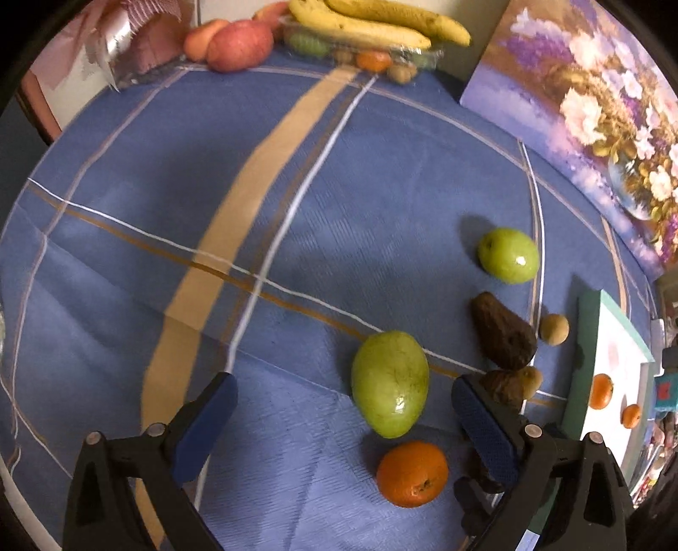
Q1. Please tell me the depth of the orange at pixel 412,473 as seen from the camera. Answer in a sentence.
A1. It's roughly 100 millimetres from the lens.

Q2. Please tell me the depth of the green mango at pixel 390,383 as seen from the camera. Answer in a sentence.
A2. It's roughly 106 millimetres from the lens.

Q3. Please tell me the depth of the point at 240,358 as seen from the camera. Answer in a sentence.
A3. It's roughly 126 millimetres from the lens.

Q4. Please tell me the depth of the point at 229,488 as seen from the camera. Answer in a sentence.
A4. It's roughly 106 millimetres from the lens.

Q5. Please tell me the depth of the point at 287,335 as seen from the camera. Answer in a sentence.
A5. It's roughly 133 millimetres from the lens.

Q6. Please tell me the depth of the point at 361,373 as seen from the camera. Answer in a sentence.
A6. It's roughly 113 millimetres from the lens.

